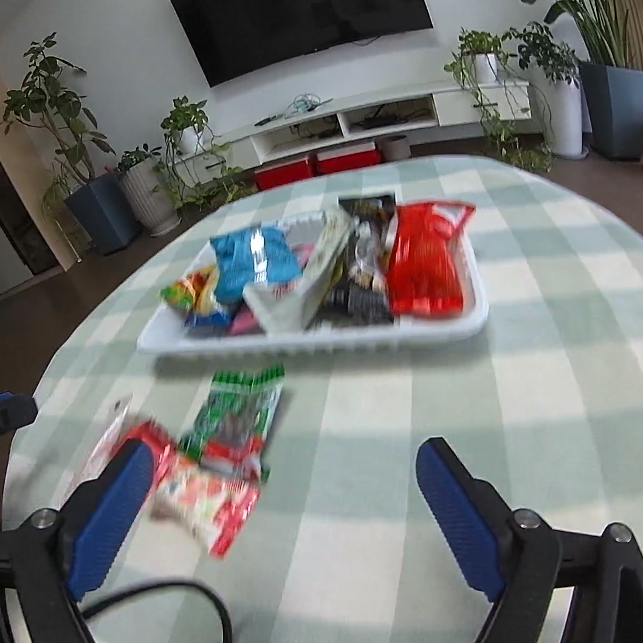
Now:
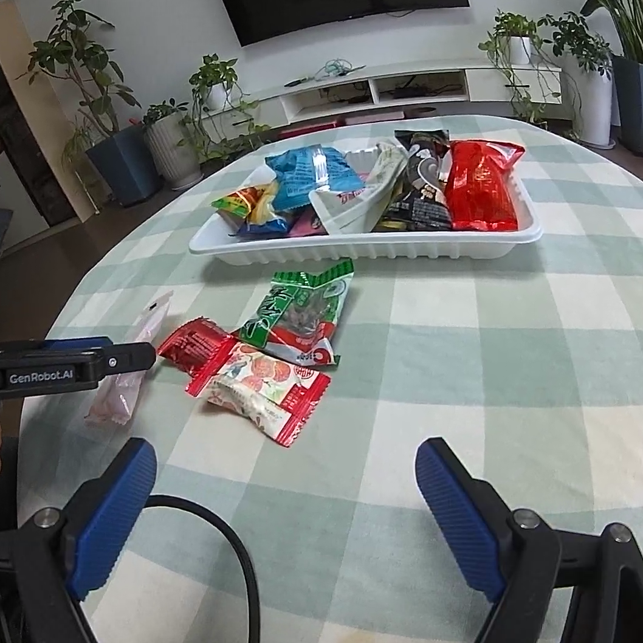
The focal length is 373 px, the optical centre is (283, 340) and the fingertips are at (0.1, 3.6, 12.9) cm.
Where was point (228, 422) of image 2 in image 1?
[172, 530]
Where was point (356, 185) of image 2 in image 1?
[293, 271]
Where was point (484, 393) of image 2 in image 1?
[408, 506]
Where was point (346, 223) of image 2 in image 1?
[283, 319]
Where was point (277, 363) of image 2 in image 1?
[209, 480]
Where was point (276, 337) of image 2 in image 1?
[210, 450]
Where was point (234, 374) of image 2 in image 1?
[171, 492]
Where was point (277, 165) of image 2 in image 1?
[218, 250]
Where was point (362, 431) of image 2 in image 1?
[286, 546]
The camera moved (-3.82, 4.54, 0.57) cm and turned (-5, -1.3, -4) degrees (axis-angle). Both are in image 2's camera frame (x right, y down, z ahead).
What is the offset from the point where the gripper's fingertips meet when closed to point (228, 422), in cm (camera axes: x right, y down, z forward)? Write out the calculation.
Match in image 1: (172, 530)
Lens distortion: too large to triangulate
Estimated depth ~ 19.7 cm
Right of the camera = (x - centre x) * depth / focal length = (228 - 283) * 19.7 / 373 = -2.9 cm
Down from the camera = (y - centre y) * depth / focal length = (422 - 340) * 19.7 / 373 = 4.3 cm
From the fingertips = (right, down, depth) - fingertips = (-2.9, 4.3, 19.7) - (0.1, 3.6, 12.9) = (-3.0, 0.7, 6.8) cm
Between the fingers? no
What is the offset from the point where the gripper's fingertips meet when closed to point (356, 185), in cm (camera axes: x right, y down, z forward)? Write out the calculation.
Match in image 1: (293, 271)
Lens distortion: too large to triangulate
Estimated depth ~ 26.8 cm
Right of the camera ~ 5.7 cm
Down from the camera ~ -12.1 cm
From the fingertips = (right, down, depth) - fingertips = (5.7, -12.1, 26.8) - (0.1, 3.6, 12.9) = (5.6, -15.7, 13.9) cm
Between the fingers? no
